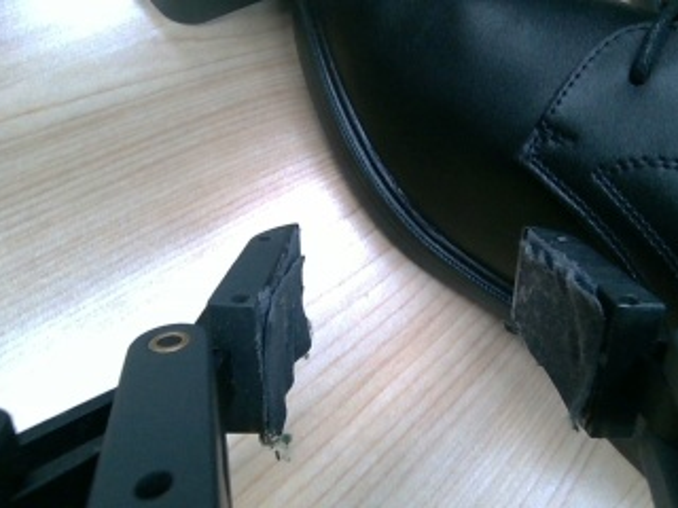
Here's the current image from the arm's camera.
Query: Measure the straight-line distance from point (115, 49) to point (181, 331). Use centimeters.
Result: ~14.4 cm
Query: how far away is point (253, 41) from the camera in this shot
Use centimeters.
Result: I'd estimate 18.8 cm.
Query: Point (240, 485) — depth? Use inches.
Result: 5.1 in or so.
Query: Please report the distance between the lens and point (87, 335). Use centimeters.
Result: Looks like 13.5 cm.
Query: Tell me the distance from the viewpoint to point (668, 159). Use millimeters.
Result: The depth is 104 mm.
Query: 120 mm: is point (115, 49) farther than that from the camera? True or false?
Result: true
